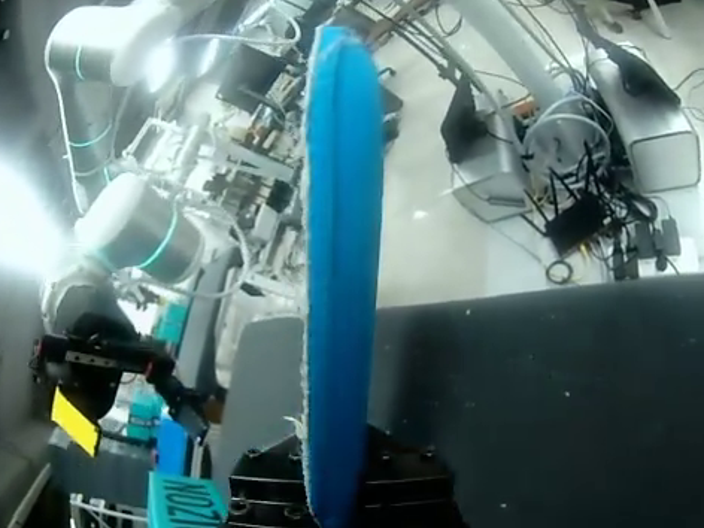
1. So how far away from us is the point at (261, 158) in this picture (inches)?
I'd estimate 78.0in.
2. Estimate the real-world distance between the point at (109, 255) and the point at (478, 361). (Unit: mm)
I'd say 405mm.
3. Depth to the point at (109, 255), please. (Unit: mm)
Somewhere near 302mm.
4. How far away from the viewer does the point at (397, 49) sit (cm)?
It's roughly 272.6cm from the lens.
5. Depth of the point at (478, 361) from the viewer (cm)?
It's roughly 19.9cm from the lens.
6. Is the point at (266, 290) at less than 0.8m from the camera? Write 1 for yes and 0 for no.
0
